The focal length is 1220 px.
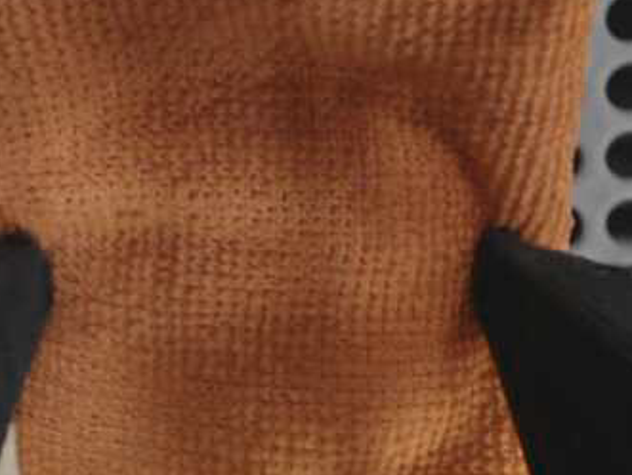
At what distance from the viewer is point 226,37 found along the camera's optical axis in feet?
0.47

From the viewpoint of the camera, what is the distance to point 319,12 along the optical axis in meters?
0.14

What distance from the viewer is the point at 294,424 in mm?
163

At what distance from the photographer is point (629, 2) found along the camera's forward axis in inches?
10.38

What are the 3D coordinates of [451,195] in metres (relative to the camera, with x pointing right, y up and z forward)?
(0.018, 0.005, 0.158)

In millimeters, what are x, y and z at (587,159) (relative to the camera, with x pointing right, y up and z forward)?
(60, 17, 272)

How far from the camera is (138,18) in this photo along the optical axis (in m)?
0.13

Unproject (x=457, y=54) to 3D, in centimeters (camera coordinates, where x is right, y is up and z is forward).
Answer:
(1.5, 2.0, 13.1)

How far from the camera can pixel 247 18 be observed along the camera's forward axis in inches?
5.18

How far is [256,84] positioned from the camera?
0.508 feet

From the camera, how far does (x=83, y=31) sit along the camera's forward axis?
12.7 cm

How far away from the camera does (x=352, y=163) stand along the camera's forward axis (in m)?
0.16
